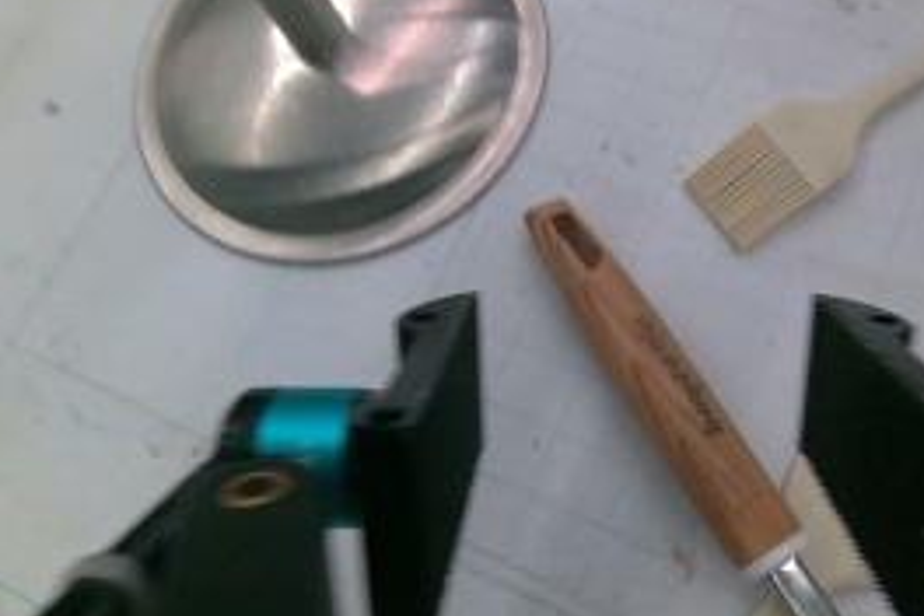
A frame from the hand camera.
In this gripper camera view, is the wooden handle narrow enough to fit between fingers that open to 30 mm?
Yes.

i want the wooden handle located at (733, 491) where the green-handled brush located at (789, 155) is. how far left/right, up/down and forward/back in camera terms?
Right by 26 mm, up by 94 mm, forward by 40 mm.

